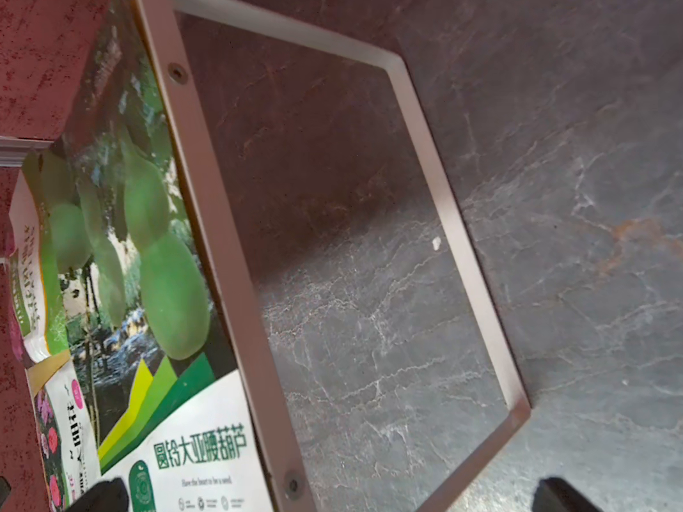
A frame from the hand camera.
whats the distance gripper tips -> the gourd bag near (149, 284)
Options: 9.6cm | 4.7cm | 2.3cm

9.6cm

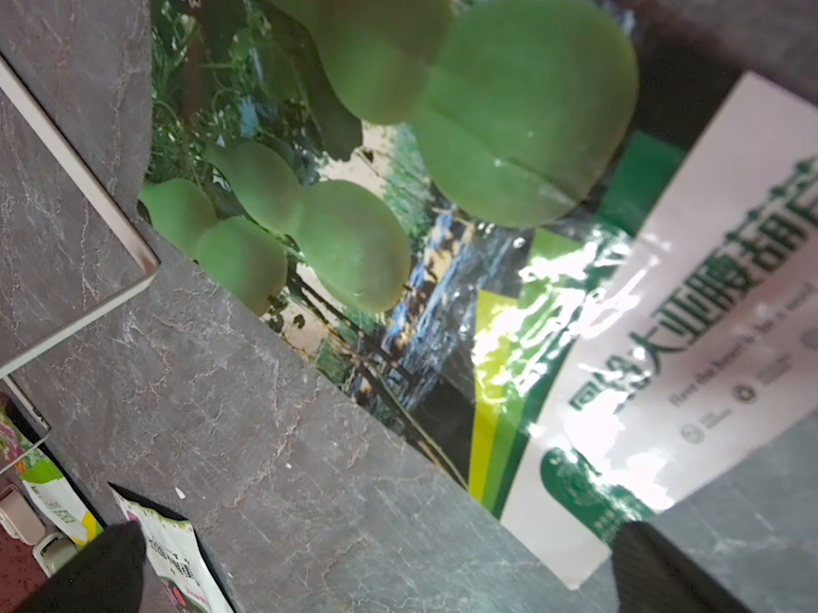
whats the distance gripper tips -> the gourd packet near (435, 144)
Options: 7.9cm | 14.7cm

7.9cm

